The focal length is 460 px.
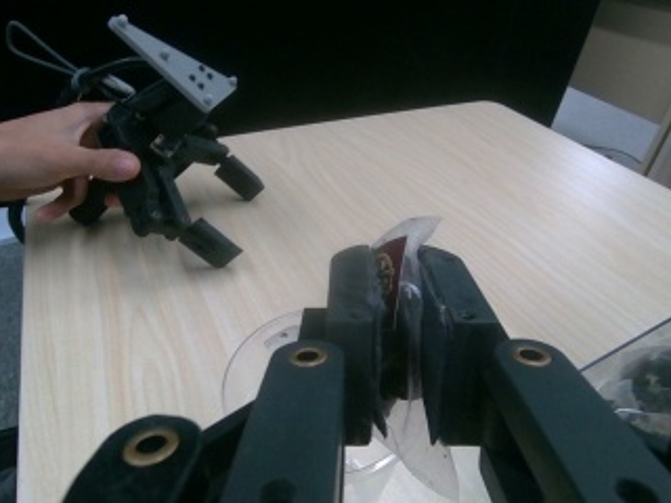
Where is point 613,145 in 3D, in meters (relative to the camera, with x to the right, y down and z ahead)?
(1.003, -0.383, 1.606)

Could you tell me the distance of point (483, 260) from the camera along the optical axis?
0.359 meters

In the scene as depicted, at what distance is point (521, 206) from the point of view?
428 millimetres

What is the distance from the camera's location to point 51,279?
1.055 ft

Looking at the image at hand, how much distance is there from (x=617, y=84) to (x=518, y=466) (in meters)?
1.813

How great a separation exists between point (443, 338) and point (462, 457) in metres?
0.187

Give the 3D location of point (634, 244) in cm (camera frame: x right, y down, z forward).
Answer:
(26.1, -0.6, 38.8)

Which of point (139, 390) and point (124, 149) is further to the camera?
point (124, 149)

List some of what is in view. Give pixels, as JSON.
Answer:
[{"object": "small crinkly wrapped packet", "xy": [407, 275]}]

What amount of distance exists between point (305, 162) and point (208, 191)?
0.106 meters

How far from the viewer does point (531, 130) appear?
0.569m

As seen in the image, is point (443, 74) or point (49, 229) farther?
point (443, 74)

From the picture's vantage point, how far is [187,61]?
29.6cm

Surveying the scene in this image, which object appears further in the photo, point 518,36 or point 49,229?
point 518,36

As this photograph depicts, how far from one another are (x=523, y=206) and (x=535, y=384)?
0.400 meters

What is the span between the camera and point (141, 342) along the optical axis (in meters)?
0.282

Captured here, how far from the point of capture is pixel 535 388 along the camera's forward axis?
2.43 inches

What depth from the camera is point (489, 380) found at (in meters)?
0.071
